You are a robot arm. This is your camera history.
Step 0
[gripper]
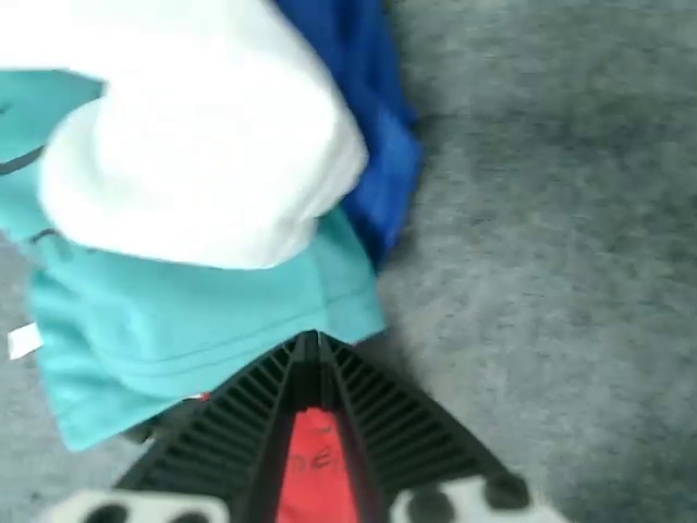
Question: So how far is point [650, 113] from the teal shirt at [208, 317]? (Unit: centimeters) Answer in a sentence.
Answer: Point [650, 113] and the teal shirt at [208, 317] sit about 20.1 centimeters from each other.

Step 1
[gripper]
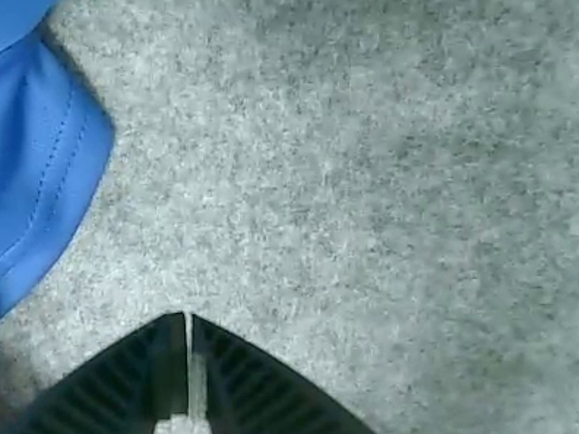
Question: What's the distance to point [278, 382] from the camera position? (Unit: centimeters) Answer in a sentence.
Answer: Relative to the camera, point [278, 382] sits at a depth of 10.6 centimeters.

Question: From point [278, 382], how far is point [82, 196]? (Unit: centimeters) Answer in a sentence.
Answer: The real-world distance between point [278, 382] and point [82, 196] is approximately 11.1 centimeters.

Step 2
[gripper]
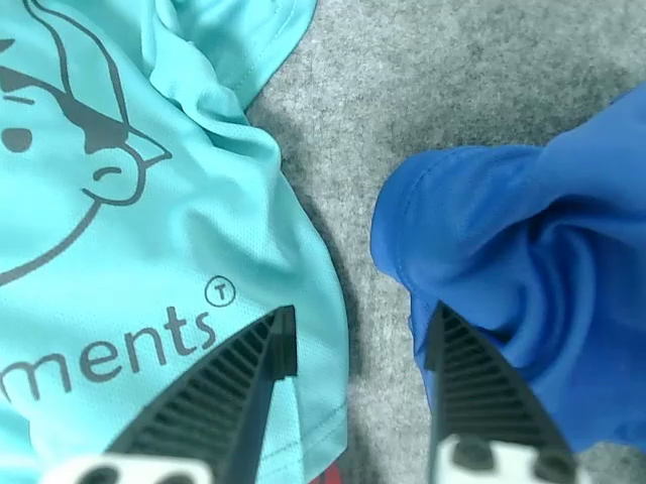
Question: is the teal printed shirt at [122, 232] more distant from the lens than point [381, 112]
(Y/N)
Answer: N

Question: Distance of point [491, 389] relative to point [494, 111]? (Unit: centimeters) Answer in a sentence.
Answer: In the real scene, point [494, 111] and point [491, 389] are separated by 14.4 centimeters, point to point.

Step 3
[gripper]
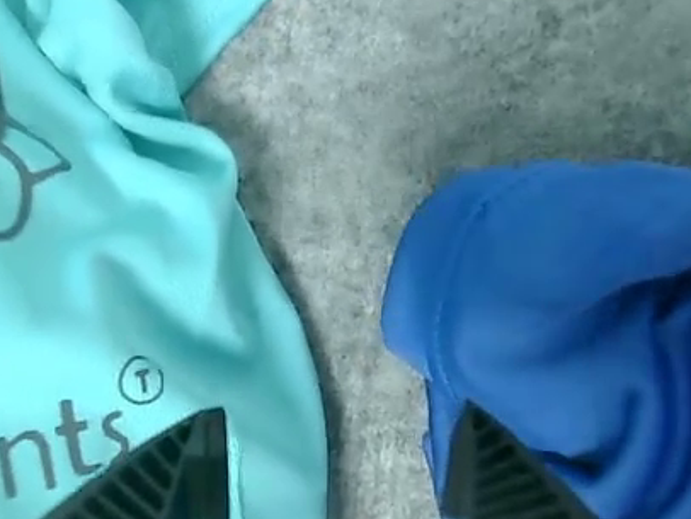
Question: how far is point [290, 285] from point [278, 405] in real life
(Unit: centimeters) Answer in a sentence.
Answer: Measured in 3D, the distance from point [278, 405] to point [290, 285] is 4.0 centimeters.

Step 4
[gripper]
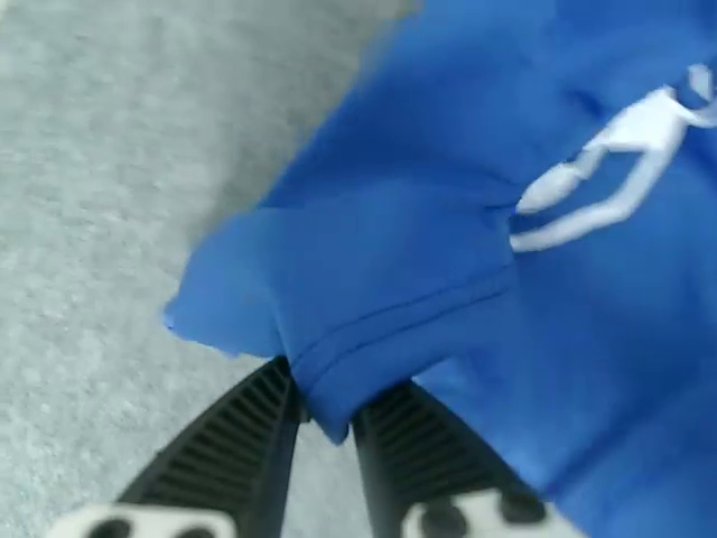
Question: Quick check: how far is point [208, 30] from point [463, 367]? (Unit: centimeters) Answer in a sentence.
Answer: The vector from point [208, 30] to point [463, 367] has a length of 18.1 centimeters.

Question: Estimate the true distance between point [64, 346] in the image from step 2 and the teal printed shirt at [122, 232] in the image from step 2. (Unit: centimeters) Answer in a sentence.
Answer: A string stretched from point [64, 346] in the image from step 2 to the teal printed shirt at [122, 232] in the image from step 2 would measure 3.9 centimeters.

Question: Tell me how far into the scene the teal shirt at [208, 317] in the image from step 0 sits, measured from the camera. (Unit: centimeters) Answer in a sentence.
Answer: Along the camera's viewing axis, the teal shirt at [208, 317] in the image from step 0 is 17.0 centimeters out.

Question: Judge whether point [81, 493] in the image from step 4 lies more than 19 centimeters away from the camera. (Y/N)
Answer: Y

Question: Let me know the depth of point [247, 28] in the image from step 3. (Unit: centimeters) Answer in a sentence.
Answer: Point [247, 28] in the image from step 3 appears at a camera distance of 22.3 centimeters.

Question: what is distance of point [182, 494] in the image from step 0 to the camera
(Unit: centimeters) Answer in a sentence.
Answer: The photo places point [182, 494] in the image from step 0 at a depth of 7.9 centimeters.

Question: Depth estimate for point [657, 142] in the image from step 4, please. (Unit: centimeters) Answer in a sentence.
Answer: In camera coordinates, point [657, 142] in the image from step 4 has a depth of 18.2 centimeters.

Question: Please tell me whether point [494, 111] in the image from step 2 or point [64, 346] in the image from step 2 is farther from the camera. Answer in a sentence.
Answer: Between point [494, 111] in the image from step 2 and point [64, 346] in the image from step 2, the one lying at greater depth is point [494, 111] in the image from step 2.

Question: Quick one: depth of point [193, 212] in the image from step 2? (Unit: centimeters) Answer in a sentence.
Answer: From where the picture was taken, point [193, 212] in the image from step 2 is about 16.6 centimeters away.

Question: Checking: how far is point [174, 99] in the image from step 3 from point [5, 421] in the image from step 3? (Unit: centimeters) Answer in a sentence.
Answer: The direct distance between point [174, 99] in the image from step 3 and point [5, 421] in the image from step 3 works out to 9.5 centimeters.

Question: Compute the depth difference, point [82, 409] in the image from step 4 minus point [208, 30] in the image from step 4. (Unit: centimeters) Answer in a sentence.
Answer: Point [82, 409] in the image from step 4 is more remote from the camera than point [208, 30] in the image from step 4 by 5.7 centimeters.

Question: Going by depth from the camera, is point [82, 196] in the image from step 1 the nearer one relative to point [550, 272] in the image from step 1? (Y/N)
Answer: Y

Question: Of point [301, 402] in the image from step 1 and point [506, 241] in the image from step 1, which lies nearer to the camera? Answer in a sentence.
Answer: Weighing point [301, 402] in the image from step 1 against point [506, 241] in the image from step 1 for camera distance, the nearer is point [301, 402] in the image from step 1.

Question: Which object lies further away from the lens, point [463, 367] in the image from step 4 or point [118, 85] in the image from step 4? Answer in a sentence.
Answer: Comparing point [118, 85] in the image from step 4 and point [463, 367] in the image from step 4, the more distant object is point [118, 85] in the image from step 4.

